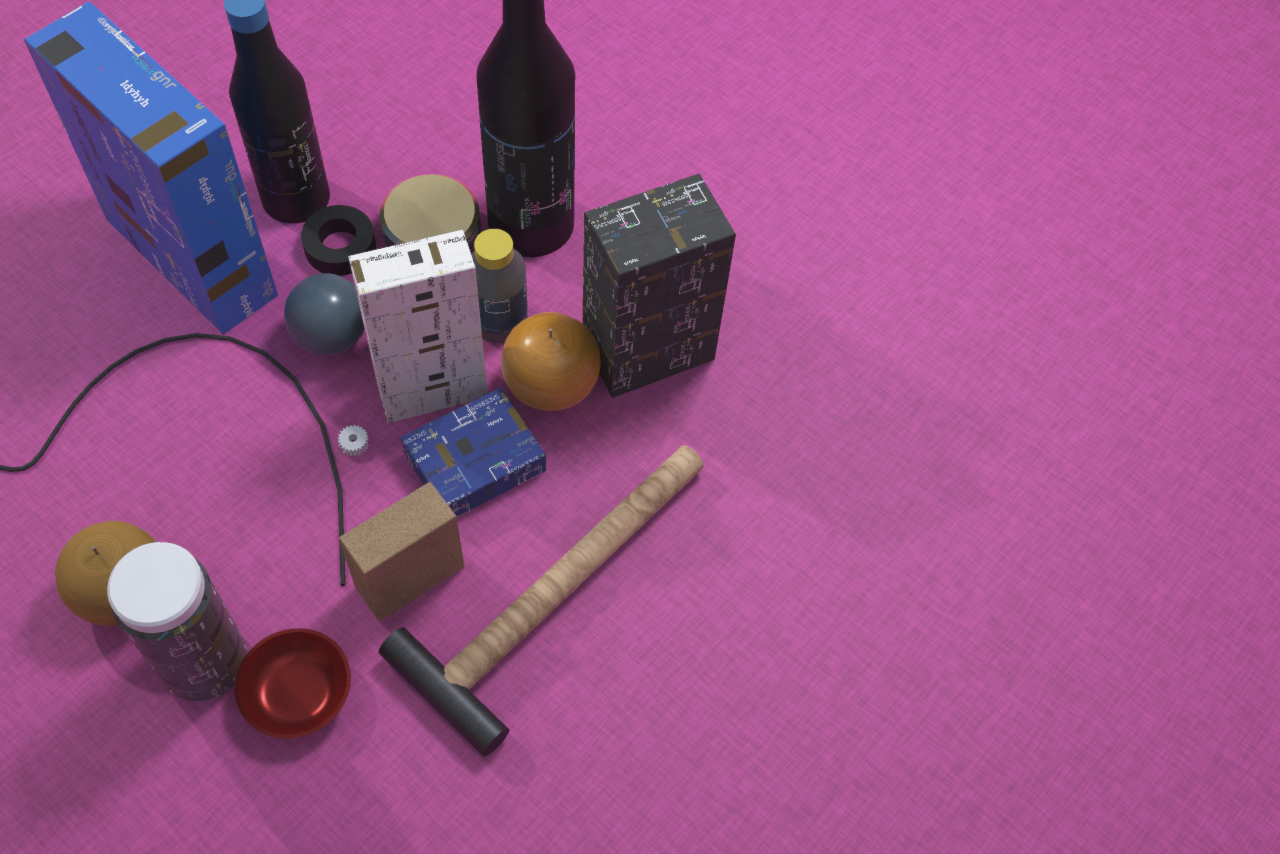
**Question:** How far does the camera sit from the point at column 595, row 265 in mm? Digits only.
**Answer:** 1079

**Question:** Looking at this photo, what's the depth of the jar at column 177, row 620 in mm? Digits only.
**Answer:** 921

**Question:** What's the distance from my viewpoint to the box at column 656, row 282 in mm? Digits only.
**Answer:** 1059

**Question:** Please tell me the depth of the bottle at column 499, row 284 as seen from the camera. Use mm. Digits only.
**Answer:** 1135

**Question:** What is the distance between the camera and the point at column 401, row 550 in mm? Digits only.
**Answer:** 1008

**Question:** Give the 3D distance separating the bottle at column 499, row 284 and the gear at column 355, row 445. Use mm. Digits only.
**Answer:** 172

